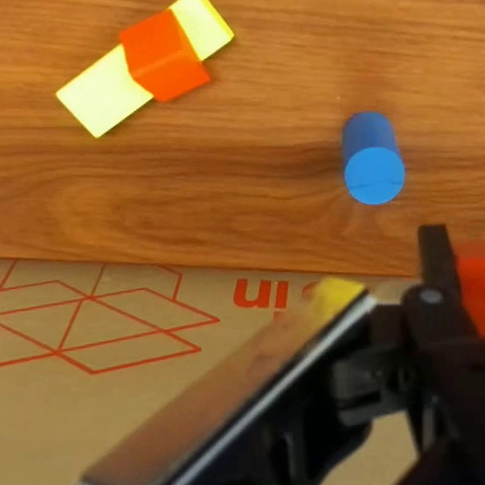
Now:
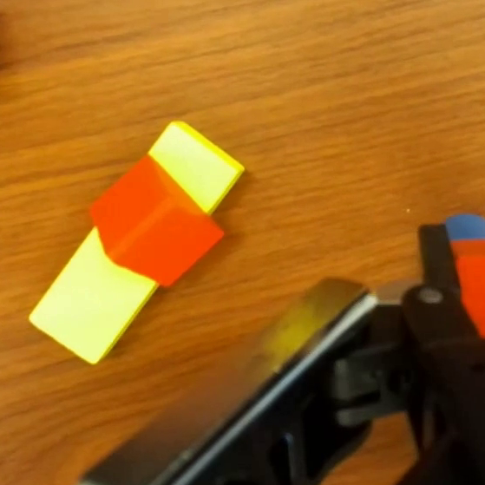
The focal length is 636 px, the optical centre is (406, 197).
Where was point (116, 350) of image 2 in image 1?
[111, 131]
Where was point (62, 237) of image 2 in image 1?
[87, 41]
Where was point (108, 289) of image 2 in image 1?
[118, 91]
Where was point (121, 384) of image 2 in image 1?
[106, 154]
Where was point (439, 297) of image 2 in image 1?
on the gripper
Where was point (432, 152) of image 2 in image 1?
[367, 64]
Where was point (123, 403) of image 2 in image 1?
[108, 166]
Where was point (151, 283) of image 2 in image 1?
[150, 96]
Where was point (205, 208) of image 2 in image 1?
[200, 57]
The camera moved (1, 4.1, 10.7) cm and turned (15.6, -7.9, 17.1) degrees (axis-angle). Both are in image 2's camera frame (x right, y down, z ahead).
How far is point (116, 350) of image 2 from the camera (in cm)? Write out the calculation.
In image 1: (111, 131)
Lens distortion: small
With the camera's turn undone = (111, 131) rotated by (-15.6, 7.9, -17.1) degrees = (224, 377)
Disparity in x = 224 − 116 = 108 px
Pixels from centre = 224 − 406 = -182 px
Depth = (focal length × move right − pixels from centre × move ahead) / disparity = (636 × 1 − (-182) × 10.7) / 108 = (636 − (-1947.4)) / 108 = 2583.4 / 108 = 23.9 cm
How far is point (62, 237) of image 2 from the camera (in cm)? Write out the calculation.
In image 1: (87, 41)
Lens distortion: small
With the camera's turn undone = (87, 41) rotated by (-15.6, 7.9, -17.1) degrees = (188, 300)
Disparity in x = 188 − 62 = 126 px
Pixels from centre = 188 − 406 = -218 px
Depth = (focal length × move right − pixels from centre × move ahead) / disparity = (636 × 1 − (-218) × 10.7) / 126 = (636 − (-2332.6)) / 126 = 2968.6 / 126 = 23.6 cm
